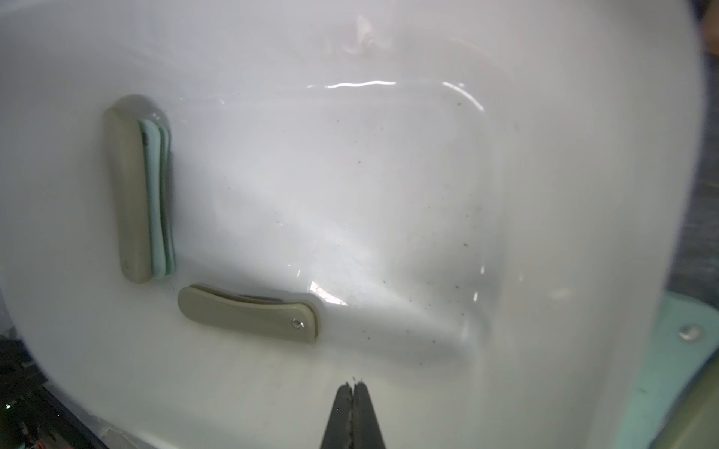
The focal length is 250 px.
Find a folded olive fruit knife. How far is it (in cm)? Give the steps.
Position in the image: (249, 312)
Endpoints: (244, 333), (250, 296)
Apparent span = √((250 − 244)² + (333 − 296)²) = 37 px
Actual span ≈ 2.4 cm
Distance = focal length × actual span / apparent span = 250 × 2.4 / 37 = 16.2 cm
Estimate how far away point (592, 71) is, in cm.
9.0
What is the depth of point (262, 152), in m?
0.135
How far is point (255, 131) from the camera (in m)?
0.134
